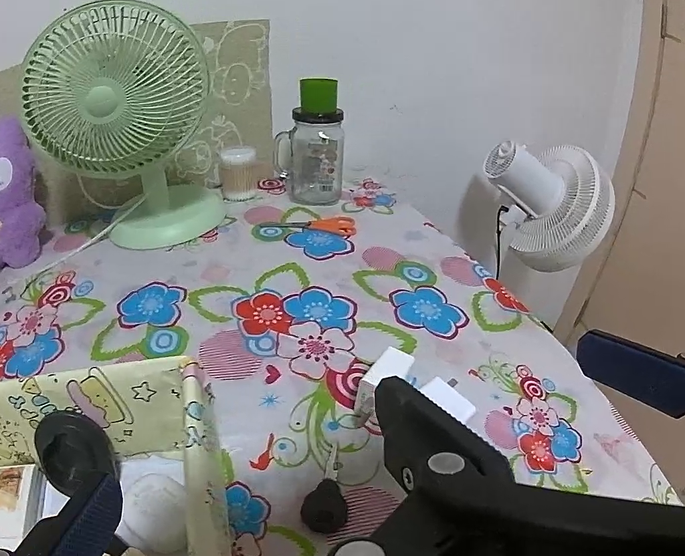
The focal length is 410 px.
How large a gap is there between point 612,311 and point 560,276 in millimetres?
224

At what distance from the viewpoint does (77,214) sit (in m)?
0.574

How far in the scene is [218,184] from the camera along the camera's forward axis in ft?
2.186

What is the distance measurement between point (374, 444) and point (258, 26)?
61.0cm

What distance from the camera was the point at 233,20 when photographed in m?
0.535

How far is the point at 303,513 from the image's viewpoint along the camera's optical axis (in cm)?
23.2

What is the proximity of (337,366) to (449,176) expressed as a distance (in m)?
0.660

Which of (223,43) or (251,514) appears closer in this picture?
(251,514)

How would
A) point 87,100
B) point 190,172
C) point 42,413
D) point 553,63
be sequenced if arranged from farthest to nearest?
point 553,63 → point 190,172 → point 87,100 → point 42,413

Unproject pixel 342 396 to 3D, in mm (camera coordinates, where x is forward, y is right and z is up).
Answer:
(322, 1, -95)

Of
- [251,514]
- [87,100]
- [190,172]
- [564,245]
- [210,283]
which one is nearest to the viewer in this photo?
[251,514]

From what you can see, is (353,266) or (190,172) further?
(190,172)

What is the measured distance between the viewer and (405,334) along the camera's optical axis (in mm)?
391

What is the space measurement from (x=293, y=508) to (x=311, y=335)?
17.1 cm

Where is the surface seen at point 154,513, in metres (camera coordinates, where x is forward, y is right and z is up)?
(0.195, -0.109, -0.137)

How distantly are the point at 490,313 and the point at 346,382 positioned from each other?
7.66 inches

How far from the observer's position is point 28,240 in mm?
457

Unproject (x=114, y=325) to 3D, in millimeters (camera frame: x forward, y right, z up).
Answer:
(369, -230, -42)

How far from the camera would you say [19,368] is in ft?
1.015

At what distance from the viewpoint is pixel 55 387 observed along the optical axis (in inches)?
7.54

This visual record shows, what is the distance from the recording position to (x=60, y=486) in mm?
186

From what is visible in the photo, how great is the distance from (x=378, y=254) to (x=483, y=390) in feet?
0.729

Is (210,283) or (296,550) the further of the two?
(210,283)
